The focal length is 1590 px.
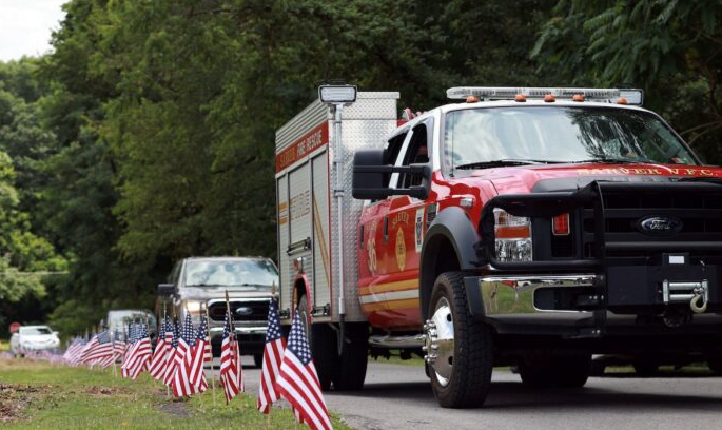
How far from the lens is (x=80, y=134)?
191 feet

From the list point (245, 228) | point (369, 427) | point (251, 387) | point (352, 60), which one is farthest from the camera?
point (245, 228)

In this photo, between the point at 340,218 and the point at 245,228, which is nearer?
the point at 340,218

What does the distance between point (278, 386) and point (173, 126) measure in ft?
105

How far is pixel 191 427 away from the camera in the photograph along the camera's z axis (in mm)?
11495

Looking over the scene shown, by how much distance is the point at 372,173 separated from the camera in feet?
42.1

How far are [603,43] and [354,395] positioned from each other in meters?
7.84

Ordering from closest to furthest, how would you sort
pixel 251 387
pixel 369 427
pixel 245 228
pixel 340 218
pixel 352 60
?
pixel 369 427 < pixel 340 218 < pixel 251 387 < pixel 352 60 < pixel 245 228

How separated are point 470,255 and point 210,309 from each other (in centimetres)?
1545

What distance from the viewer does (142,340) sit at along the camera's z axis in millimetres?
21249

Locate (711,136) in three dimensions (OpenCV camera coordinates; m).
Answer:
(5.46, -1.22, 24.59)

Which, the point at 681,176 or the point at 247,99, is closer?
the point at 681,176

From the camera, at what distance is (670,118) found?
24.0 m

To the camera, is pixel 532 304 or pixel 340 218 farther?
pixel 340 218

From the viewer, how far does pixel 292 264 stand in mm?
17560

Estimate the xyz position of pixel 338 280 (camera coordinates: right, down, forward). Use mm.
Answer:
(-214, 638, 15356)

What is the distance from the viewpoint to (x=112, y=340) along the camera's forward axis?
26111mm

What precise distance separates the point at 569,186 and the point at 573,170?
14.4 inches

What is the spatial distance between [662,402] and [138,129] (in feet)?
103

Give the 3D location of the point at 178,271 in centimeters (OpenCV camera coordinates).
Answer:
(-339, 105, 2954)

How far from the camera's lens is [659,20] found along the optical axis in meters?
20.4

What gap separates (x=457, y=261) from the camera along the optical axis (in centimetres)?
1245

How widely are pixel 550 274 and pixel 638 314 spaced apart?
2.27 ft
